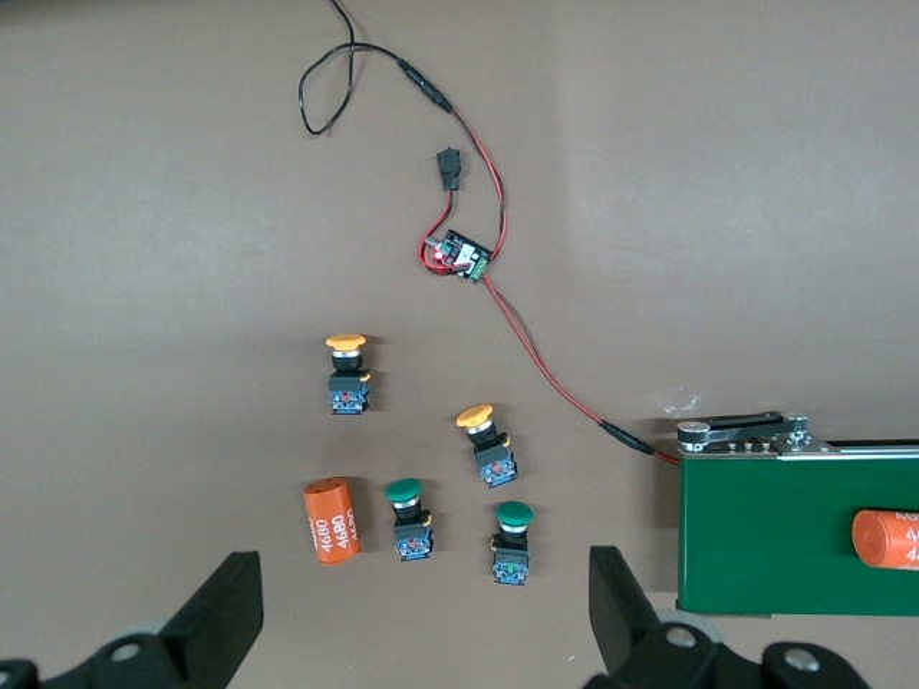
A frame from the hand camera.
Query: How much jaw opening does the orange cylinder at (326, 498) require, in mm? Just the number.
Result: 45
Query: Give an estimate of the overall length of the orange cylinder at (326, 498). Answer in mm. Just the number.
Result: 88
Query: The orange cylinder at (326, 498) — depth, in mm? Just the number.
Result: 565
